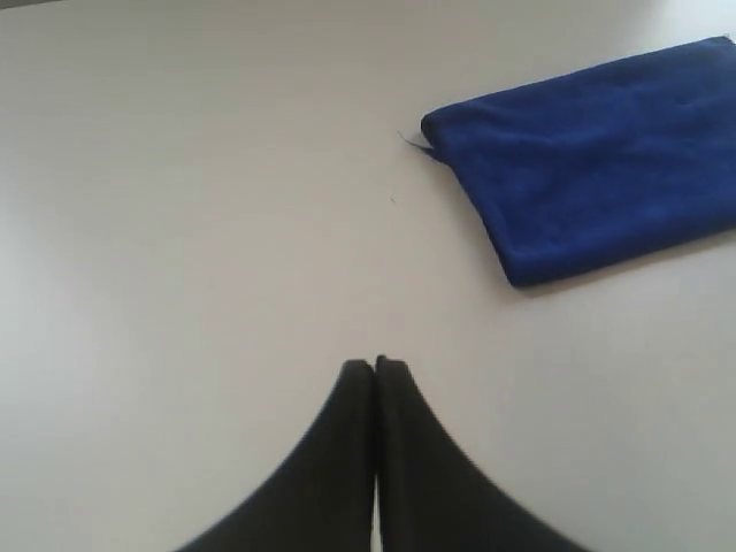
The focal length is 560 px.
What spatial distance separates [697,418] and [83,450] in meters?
0.348

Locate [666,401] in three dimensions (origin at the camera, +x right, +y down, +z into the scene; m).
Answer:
(0.176, 0.088, 0.334)

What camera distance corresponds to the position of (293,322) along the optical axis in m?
0.369

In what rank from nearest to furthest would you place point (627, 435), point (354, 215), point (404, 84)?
point (627, 435) → point (354, 215) → point (404, 84)

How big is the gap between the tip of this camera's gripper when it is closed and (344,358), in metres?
0.237

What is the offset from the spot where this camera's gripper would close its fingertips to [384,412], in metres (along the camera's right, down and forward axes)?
(0.001, -0.005, -0.027)

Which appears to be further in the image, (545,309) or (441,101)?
(441,101)

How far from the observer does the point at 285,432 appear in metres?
0.325

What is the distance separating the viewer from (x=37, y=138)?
1.571 ft

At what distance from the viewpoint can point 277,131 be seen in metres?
0.483

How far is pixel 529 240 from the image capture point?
392 millimetres

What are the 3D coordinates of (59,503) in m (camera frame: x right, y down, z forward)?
(-0.162, 0.134, 0.303)

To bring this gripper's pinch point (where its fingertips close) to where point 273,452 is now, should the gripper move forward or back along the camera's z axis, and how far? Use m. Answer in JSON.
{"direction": "forward", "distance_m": 0.199}

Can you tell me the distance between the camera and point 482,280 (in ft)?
1.276

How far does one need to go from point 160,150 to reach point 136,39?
0.170 m

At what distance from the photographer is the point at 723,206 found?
16.05 inches

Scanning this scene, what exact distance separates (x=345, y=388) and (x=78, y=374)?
1.000 ft

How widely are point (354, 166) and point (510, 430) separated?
235 millimetres

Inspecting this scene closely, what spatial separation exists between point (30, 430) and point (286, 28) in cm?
43.0

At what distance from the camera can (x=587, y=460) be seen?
314mm

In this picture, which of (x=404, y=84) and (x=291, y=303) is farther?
(x=404, y=84)

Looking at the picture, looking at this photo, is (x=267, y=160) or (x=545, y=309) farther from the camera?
(x=267, y=160)

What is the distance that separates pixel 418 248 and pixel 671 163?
0.208 m

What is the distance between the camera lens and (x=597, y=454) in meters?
0.316

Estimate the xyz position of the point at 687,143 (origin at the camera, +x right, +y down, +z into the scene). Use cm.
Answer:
(25.3, -8.4, 45.0)

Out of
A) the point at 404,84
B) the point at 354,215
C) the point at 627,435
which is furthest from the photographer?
the point at 404,84

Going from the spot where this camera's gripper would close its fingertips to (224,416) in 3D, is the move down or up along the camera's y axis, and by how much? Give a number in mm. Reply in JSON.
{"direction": "down", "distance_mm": 65}
